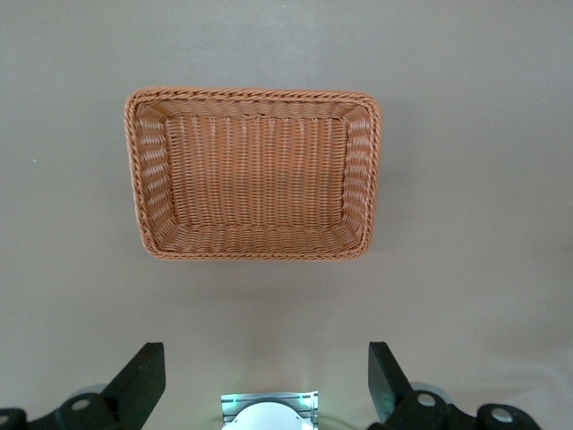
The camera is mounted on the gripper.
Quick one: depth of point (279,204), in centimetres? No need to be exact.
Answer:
Approx. 56 cm
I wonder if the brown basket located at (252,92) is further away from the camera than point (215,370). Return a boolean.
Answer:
False
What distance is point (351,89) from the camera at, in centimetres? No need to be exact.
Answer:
Approx. 51 cm
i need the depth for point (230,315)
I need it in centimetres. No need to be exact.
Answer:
Approx. 62 cm
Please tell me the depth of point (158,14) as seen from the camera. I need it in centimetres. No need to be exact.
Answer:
Approx. 47 cm
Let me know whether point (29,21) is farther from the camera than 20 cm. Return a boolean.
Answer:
True
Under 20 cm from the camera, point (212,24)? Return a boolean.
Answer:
False
